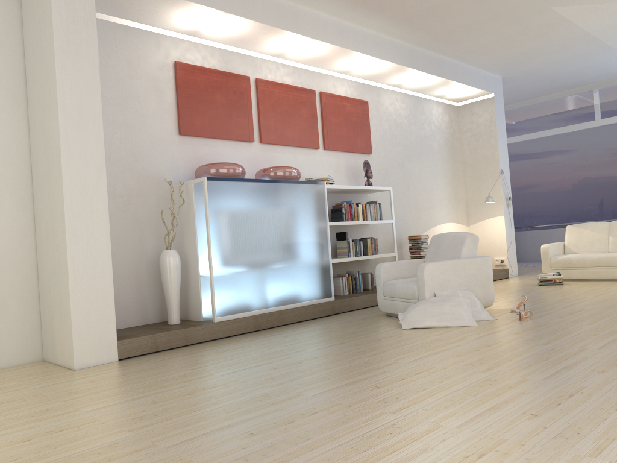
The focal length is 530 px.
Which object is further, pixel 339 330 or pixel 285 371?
pixel 339 330

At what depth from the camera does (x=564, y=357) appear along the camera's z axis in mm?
3421

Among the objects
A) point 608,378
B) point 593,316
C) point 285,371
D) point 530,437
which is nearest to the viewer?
point 530,437

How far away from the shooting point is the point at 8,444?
2531 millimetres

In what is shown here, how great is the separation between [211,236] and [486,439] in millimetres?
3485

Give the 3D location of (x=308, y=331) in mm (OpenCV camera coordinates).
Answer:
(-3, 967, 5184)

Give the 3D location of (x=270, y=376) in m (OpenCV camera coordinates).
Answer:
(-0.25, 0.94, 3.48)

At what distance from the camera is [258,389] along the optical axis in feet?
10.5

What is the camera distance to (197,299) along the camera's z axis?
17.4 ft

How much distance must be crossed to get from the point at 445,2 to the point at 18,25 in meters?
4.57

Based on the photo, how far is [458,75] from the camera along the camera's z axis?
854 centimetres

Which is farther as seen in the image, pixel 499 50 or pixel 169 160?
pixel 499 50

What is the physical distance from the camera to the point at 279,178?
597 centimetres

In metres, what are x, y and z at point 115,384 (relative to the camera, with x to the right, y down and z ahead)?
(-1.29, 1.02, 3.58)

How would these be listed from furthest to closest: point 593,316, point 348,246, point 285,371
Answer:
point 348,246 > point 593,316 > point 285,371

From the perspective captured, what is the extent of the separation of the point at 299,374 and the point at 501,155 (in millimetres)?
7192

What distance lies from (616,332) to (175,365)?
11.0 feet

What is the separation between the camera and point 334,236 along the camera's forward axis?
7.31m

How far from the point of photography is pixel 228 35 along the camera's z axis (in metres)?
5.99

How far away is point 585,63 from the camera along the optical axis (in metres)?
9.17

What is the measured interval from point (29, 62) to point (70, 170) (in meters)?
1.19

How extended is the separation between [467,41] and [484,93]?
1.79 m

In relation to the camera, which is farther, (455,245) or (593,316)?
(455,245)
